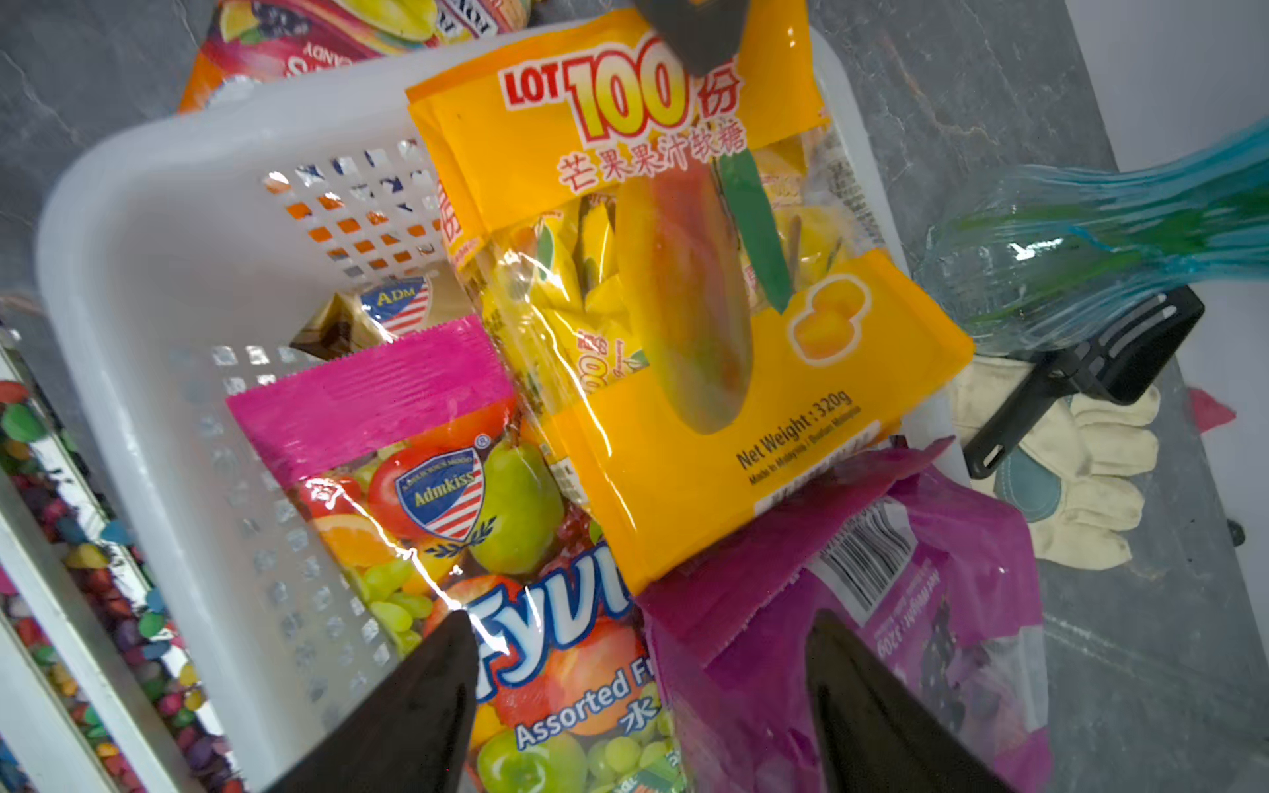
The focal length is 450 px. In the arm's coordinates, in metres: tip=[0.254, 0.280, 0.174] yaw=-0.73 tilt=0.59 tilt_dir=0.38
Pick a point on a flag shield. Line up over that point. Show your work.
Flag shield: pixel (374, 312)
Spot straight below the gripper: (578, 539)
Offset right in the picture ~ -0.078 m
Offset up in the picture ~ 0.081 m
Picture right, in the arm's axes = (cos(yaw), sin(yaw)) = (cos(-0.73), sin(-0.73)) = (0.745, -0.667)
Picture up, in the arm's axes = (-sin(yaw), cos(yaw)) = (0.667, 0.745)
Move = offset right * picture right + offset up * picture up = -0.078 * (0.745, -0.667) + 0.081 * (0.667, 0.745) = (-0.004, 0.112) m
New position = tip + move = (0.254, 0.280) + (-0.004, 0.112) = (0.250, 0.392) m
Distance to move = sqrt((-0.004)**2 + 0.112**2) = 0.112 m
Already lined up (within 0.02 m)? 0.112 >= 0.02, so no
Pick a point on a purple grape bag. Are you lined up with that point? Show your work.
Purple grape bag: pixel (892, 618)
Spot straight below the gripper: (578, 539)
Offset right in the picture ~ 0.092 m
Offset up in the picture ~ -0.014 m
Picture right, in the arm's axes = (cos(yaw), sin(yaw)) = (cos(-0.73), sin(-0.73)) = (0.745, -0.667)
Picture up, in the arm's axes = (-sin(yaw), cos(yaw)) = (0.667, 0.745)
Move = offset right * picture right + offset up * picture up = 0.092 * (0.745, -0.667) + (-0.014) * (0.667, 0.745) = (0.059, -0.072) m
New position = tip + move = (0.254, 0.280) + (0.059, -0.072) = (0.313, 0.208) m
Distance to move = sqrt(0.059**2 + (-0.072)**2) = 0.093 m
Lined up (within 0.02 m)? 0.093 >= 0.02, so no
